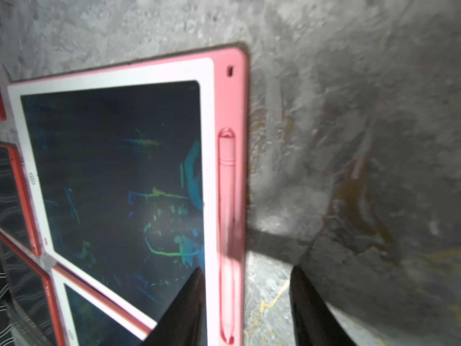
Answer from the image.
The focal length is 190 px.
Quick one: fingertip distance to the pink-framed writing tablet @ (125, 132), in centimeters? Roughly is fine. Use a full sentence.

The gap between the jaw tips and the pink-framed writing tablet @ (125, 132) is about 11 centimeters.

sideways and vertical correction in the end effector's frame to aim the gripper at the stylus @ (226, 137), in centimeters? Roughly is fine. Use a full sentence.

In the end effector's frame, pointing the fingers straight at the stylus @ (226, 137) calls for a shift of 1 centimeter left and 6 centimeters up.

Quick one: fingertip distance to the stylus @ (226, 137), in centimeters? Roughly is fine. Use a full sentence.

The gap between the jaw tips and the stylus @ (226, 137) is about 7 centimeters.

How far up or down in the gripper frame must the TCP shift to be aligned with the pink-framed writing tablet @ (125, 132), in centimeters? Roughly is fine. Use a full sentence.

In the tool frame, the vertical correction needed to align with the pink-framed writing tablet @ (125, 132) is 5 centimeters up.

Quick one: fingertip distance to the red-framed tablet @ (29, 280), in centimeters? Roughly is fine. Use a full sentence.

The gap between the jaw tips and the red-framed tablet @ (29, 280) is about 44 centimeters.

